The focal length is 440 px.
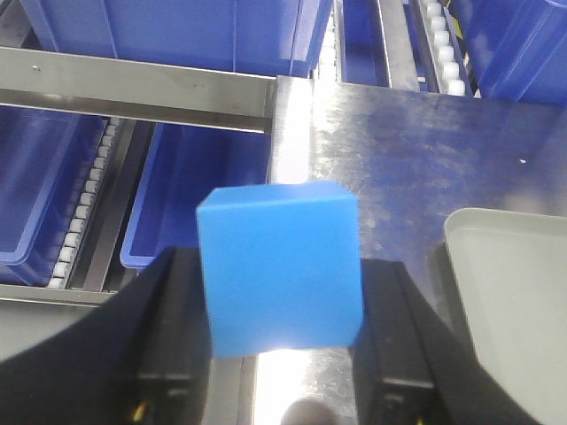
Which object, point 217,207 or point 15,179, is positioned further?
point 15,179

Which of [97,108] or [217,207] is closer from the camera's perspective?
[217,207]

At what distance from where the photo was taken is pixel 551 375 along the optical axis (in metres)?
0.295

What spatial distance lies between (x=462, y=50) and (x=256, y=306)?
0.646m

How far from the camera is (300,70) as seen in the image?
0.520 meters

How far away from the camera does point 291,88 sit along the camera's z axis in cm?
49.2

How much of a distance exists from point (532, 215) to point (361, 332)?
0.332 meters

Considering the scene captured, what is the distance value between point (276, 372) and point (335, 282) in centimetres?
21.2

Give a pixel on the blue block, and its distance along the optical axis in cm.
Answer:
(279, 266), 9.5 cm

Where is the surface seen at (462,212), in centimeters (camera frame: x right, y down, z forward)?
(15.4, 1.5, 36.6)

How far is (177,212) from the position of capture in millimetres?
1038

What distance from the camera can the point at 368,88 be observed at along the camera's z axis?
50.7 cm

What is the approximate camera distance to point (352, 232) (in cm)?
9.3

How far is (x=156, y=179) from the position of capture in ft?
3.098

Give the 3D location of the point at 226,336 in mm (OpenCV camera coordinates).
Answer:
(-12, 33, 102)

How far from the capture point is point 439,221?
38.3 centimetres

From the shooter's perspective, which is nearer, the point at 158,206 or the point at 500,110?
the point at 500,110

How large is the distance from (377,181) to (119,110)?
35.8cm
